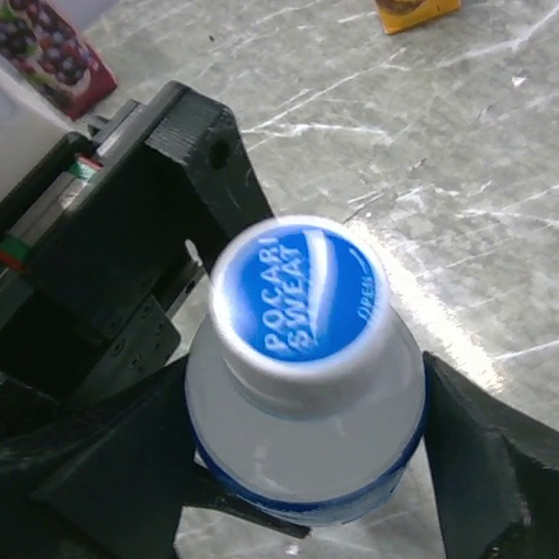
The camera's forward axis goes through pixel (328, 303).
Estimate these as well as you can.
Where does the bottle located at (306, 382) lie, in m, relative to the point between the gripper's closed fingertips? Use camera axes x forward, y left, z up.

[-0.070, -0.002, 0.006]

